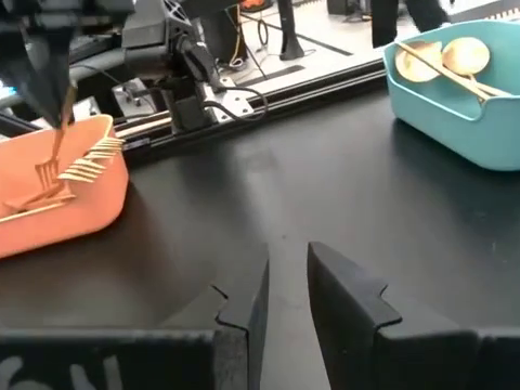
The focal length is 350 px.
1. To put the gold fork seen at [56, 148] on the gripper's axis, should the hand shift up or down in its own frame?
Down.
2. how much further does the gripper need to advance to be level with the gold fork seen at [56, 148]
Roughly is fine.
About 32 cm.
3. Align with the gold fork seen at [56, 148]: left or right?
Left.
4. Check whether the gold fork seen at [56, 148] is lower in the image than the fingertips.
No.
